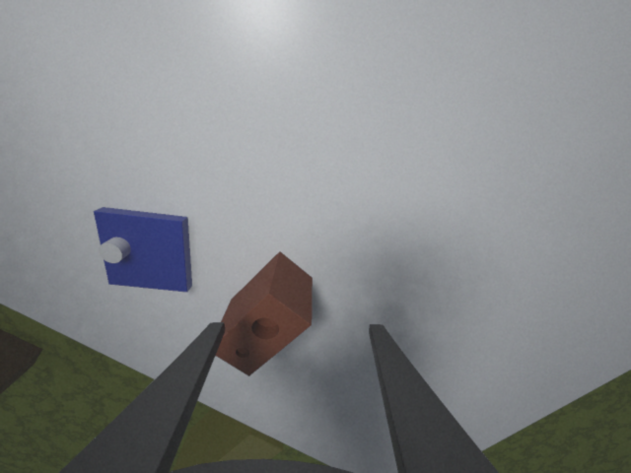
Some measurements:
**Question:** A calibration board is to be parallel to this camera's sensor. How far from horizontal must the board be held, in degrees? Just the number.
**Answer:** 24

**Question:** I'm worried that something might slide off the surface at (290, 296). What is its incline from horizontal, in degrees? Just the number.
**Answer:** 90

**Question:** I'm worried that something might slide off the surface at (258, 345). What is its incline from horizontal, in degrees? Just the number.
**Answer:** 0

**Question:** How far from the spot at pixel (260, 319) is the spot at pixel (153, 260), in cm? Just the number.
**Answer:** 9

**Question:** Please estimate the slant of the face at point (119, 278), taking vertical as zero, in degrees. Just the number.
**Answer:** 90

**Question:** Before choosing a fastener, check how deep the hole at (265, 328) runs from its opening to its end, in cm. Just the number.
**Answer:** 1

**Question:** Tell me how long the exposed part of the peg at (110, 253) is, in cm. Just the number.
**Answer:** 1

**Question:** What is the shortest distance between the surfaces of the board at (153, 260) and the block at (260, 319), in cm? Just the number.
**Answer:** 3

